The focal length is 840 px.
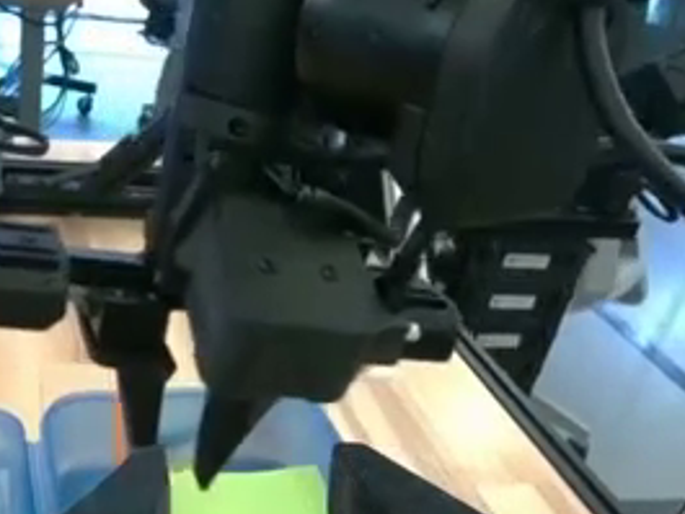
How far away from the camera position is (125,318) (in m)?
0.275

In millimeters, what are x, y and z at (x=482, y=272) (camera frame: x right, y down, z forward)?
(124, 16, 824)

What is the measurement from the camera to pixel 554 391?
2.307 m

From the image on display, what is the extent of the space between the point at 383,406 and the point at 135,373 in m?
0.248

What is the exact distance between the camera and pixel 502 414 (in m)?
0.531

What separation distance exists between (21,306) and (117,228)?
410mm

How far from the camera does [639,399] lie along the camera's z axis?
236.6cm

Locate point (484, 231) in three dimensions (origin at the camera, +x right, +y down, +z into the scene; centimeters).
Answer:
(12.4, -2.1, 80.9)

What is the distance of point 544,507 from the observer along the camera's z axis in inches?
17.96

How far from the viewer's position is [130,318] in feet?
0.906

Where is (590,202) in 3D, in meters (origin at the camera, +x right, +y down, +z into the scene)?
(0.222, -0.047, 0.841)

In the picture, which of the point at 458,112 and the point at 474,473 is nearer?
the point at 458,112

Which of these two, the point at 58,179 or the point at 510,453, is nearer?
the point at 510,453

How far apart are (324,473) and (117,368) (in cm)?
15.7

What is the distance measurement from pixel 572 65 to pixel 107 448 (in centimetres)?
26.4

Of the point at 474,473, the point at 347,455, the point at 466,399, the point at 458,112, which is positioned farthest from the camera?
the point at 466,399

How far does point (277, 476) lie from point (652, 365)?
7.779ft

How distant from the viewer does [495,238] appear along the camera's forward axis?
0.812 m

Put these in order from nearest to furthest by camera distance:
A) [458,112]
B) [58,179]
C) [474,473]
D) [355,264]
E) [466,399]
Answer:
[458,112], [355,264], [474,473], [466,399], [58,179]

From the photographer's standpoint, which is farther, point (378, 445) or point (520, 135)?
point (378, 445)

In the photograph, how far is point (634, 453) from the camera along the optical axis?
211.6cm

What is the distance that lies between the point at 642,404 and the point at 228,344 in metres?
2.300

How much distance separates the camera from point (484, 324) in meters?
0.857
